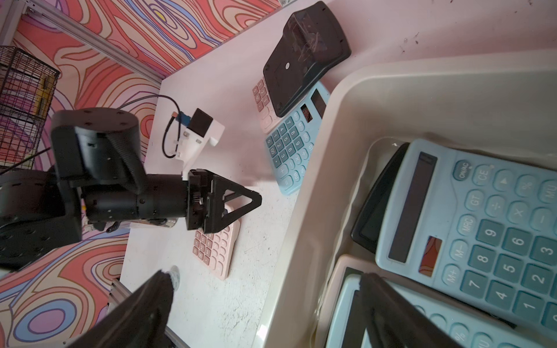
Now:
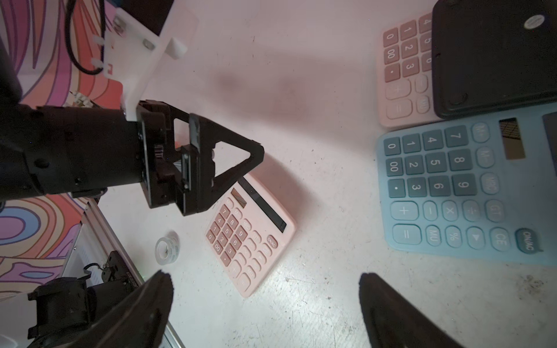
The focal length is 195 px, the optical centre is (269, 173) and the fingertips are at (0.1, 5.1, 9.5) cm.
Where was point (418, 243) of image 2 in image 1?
[292, 184]
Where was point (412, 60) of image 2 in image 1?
[265, 97]
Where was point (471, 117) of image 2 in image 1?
[291, 111]
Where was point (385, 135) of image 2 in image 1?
[265, 137]
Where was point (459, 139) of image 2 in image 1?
[290, 123]
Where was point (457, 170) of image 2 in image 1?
[294, 138]
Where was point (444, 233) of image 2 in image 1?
[299, 171]
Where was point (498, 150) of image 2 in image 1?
[303, 120]
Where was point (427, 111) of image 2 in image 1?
[276, 117]
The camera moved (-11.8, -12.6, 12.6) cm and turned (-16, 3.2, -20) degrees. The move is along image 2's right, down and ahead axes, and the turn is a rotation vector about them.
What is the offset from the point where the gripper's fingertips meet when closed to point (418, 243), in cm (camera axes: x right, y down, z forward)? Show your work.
Same point in image 1: (292, 184)
Lens distortion: small
With the camera's turn undone = (292, 184) rotated by (16, -3.2, 20) degrees = (286, 136)
Disparity in x = 286 - 418 = -132 px
Pixels from centre = 286 - 269 = 17 px
Depth = (focal length × move right - pixels from centre × move ahead) / disparity = (195 × (-11.8) - 17 × 12.6) / (-132) = (-2301 - 214.2) / (-132) = -2515.2 / (-132) = 19.1 cm
Right of the camera ≈ 14.8 cm
Down from the camera ≈ 6.3 cm
Offset = (right, down, depth) - fingertips = (14.8, 6.3, 19.1) - (0.1, 5.1, 9.5) = (14.7, 1.2, 9.6) cm
Between the fingers? no
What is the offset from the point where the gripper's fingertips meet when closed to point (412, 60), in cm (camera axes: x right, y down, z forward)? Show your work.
Same point in image 1: (265, 97)
Lens distortion: small
With the camera's turn undone = (265, 97) rotated by (16, -3.2, 20) degrees = (294, 28)
Disparity in x = 294 - 412 = -118 px
Pixels from centre = 294 - 269 = 25 px
Depth = (focal length × move right - pixels from centre × move ahead) / disparity = (195 × (-11.8) - 25 × 12.6) / (-118) = (-2301 - 315) / (-118) = -2616 / (-118) = 22.2 cm
Right of the camera ≈ 16.4 cm
Down from the camera ≈ -12.0 cm
Offset = (right, down, depth) - fingertips = (16.4, -12.0, 22.2) - (0.1, 5.1, 9.5) = (16.3, -17.1, 12.7) cm
Between the fingers? no
